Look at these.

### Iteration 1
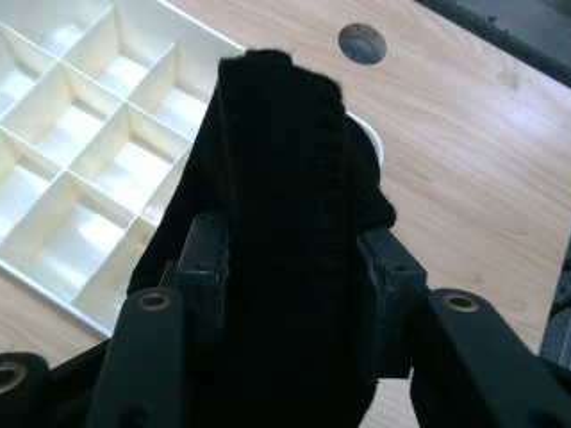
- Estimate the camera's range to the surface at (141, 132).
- About 293 millimetres
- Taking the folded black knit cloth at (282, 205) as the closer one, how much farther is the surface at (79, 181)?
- About 167 millimetres
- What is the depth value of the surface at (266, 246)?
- About 78 millimetres

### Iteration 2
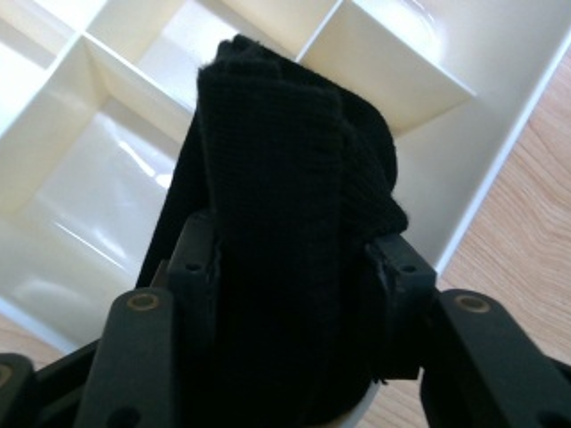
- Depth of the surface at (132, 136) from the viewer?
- About 152 millimetres

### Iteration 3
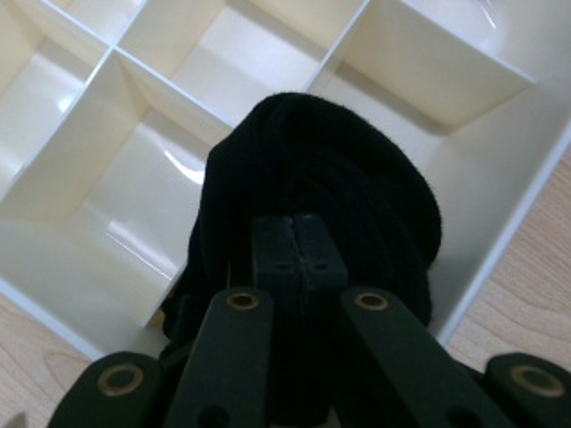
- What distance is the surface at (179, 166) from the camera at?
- About 158 millimetres

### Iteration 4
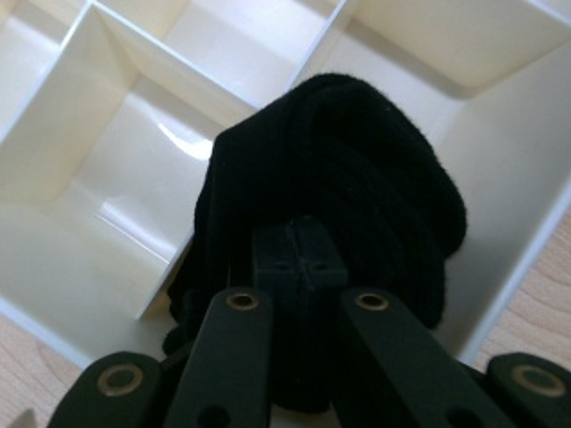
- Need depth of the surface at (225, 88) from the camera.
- About 99 millimetres
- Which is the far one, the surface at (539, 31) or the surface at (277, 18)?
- The surface at (277, 18)
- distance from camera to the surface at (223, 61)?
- About 147 millimetres
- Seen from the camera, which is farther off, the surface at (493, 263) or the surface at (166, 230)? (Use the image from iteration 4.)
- The surface at (166, 230)
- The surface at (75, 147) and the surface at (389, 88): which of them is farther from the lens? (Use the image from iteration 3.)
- The surface at (389, 88)
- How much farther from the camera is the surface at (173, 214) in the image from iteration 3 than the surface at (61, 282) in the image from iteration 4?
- 67 millimetres
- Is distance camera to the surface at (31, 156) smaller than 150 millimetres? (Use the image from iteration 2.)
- Yes
